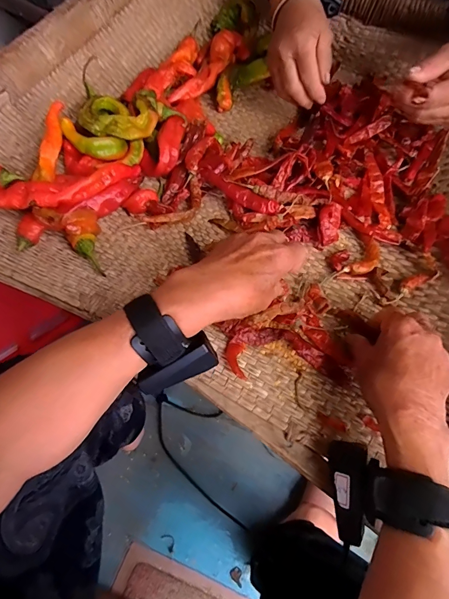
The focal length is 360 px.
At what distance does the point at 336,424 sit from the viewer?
1.098 ft

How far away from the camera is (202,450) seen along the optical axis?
27.68 inches

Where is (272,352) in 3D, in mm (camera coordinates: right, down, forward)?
(49, 54, 367)

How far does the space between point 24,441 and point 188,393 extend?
508 mm

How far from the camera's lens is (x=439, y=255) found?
1.361 feet

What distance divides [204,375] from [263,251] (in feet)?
0.414

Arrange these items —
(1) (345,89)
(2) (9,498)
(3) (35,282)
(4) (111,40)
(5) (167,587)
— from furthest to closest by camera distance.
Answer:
1. (5) (167,587)
2. (1) (345,89)
3. (4) (111,40)
4. (3) (35,282)
5. (2) (9,498)

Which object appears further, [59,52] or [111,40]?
[111,40]

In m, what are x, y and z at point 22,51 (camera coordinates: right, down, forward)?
(-0.217, -0.266, 0.387)

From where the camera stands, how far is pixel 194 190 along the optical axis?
427 mm

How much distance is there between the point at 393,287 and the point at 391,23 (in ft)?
1.278

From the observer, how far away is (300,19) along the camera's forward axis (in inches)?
15.80

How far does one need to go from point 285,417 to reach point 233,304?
12.2 cm

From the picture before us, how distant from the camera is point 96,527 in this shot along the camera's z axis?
1.207 ft

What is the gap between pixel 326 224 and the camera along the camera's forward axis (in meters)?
0.417

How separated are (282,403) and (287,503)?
17.04 inches

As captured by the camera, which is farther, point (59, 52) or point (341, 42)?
point (341, 42)

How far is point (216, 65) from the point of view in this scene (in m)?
0.501

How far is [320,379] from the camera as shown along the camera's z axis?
0.356 m

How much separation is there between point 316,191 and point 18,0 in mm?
680

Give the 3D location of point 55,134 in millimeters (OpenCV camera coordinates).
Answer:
(-178, -173, 379)

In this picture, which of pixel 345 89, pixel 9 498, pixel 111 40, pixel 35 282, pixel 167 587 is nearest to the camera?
pixel 9 498

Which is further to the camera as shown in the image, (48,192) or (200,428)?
(200,428)
